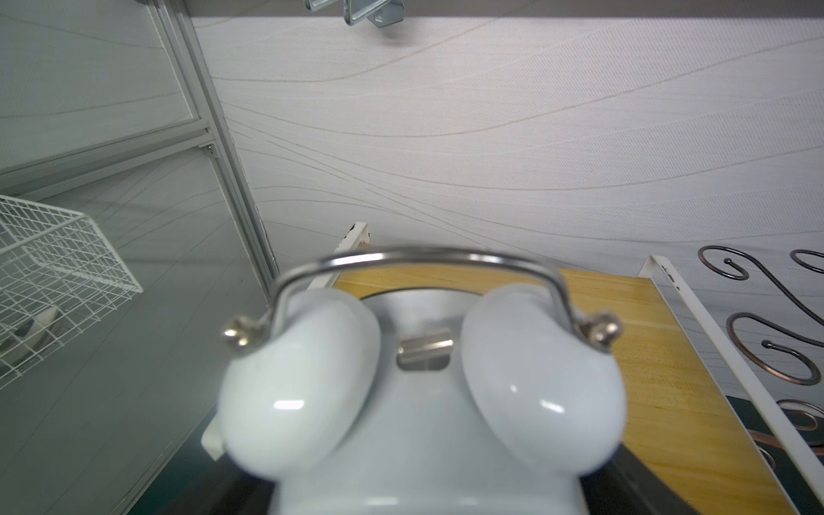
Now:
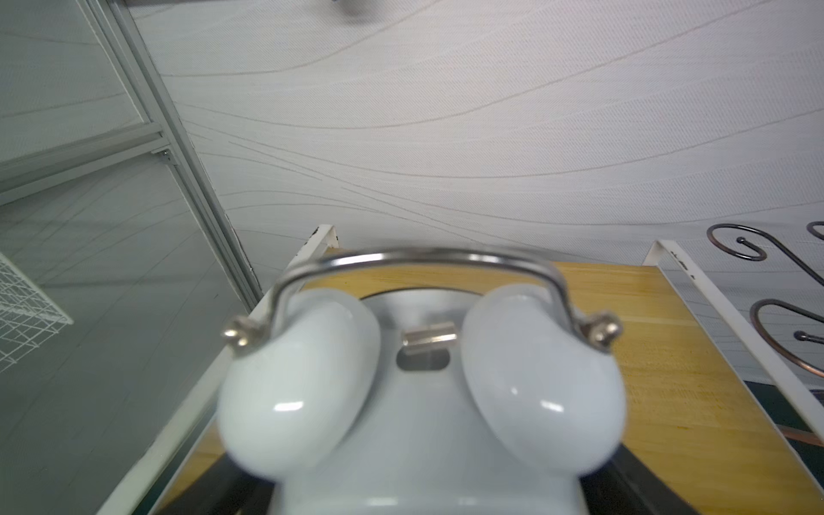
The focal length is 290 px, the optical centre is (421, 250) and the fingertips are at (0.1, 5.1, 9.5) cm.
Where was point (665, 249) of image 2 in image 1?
[657, 264]
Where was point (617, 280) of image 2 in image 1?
[614, 287]
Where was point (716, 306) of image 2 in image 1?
[699, 319]
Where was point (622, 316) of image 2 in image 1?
[620, 317]
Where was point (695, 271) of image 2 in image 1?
[682, 285]
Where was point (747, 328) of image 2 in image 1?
[724, 340]
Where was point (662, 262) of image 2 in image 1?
[655, 275]
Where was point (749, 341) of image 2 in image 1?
[725, 352]
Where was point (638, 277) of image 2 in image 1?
[633, 286]
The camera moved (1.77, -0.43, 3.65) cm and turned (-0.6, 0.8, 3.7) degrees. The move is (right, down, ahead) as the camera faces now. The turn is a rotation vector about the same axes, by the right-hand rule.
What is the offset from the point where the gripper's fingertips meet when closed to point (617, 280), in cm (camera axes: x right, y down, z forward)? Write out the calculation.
Same point in image 1: (614, 287)
Lens distortion: small
With the camera's turn undone = (614, 287) rotated by (0.6, -0.8, -3.7) degrees = (610, 271)
Shift in y = 271 − 280 = -9 px, too small to triangulate
Estimated depth ≈ 22.6 cm
Right of the camera ≈ 15.3 cm
Down from the camera ≈ 2.1 cm
Offset = (right, down, depth) − fingertips = (15.3, 2.1, 22.6) − (0.1, 5.1, 9.5) = (15.2, -3.0, 13.1) cm
If I closed now, would that point be between the fingertips? no
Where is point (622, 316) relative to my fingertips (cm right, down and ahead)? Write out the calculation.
Same point in image 1: (620, 317)
Lens distortion: small
With the camera's turn undone = (620, 317) rotated by (0.6, -0.8, -3.7) degrees = (617, 301)
Shift in y = 301 − 316 = -15 px
Pixels from centre = 301 − 250 = 51 px
Depth = (focal length × move down − pixels from centre × move ahead) / shift = (290 × (-0.43) − 51 × 3.65) / (-15) = (-124.7 − 186.15) / (-15) = -310.85 / (-15) = 20.7 cm
Right of the camera ≈ 14.3 cm
Down from the camera ≈ 4.4 cm
Offset = (right, down, depth) − fingertips = (14.3, 4.4, 20.7) − (0.1, 5.1, 9.5) = (14.2, -0.7, 11.2) cm
If I closed now, would that point be between the fingertips? no
